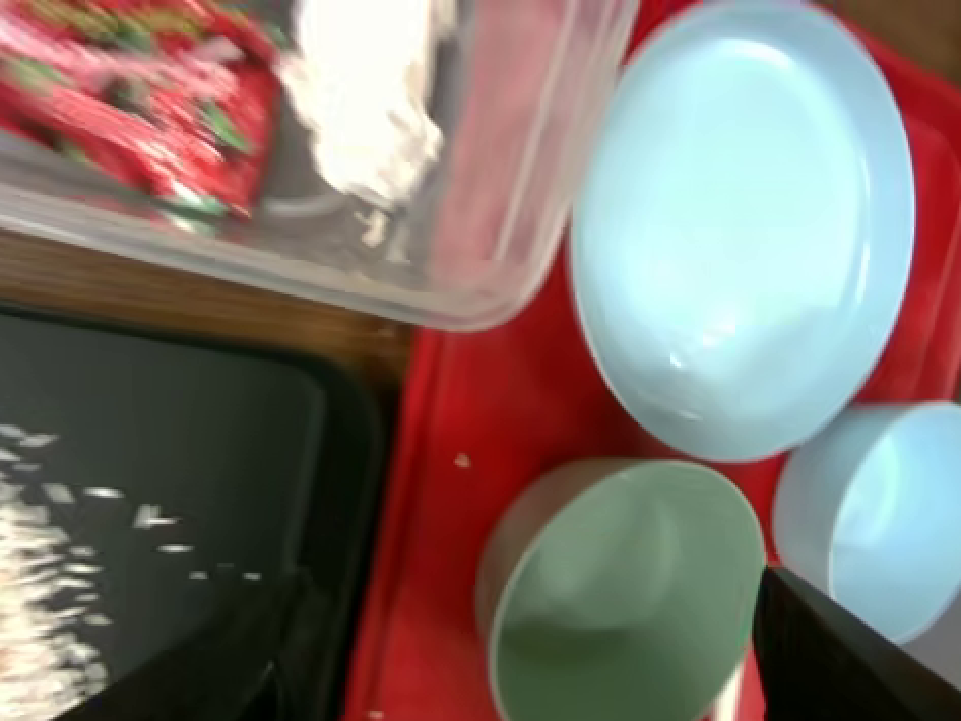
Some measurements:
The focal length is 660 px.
Question: Fingertips: closer than 8 cm to the red wrapper at (x=116, y=84)?
Answer: No

